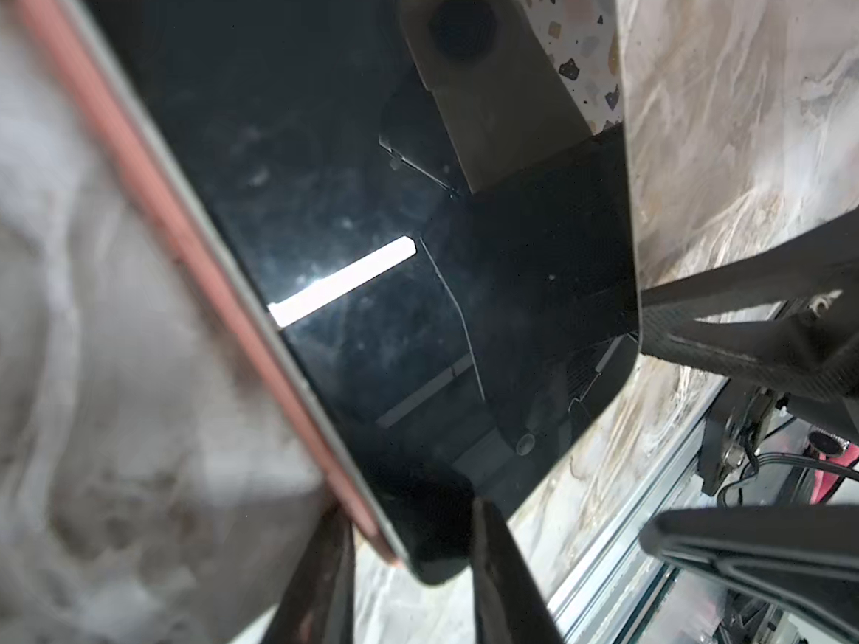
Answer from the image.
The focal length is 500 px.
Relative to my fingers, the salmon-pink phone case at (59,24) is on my left.
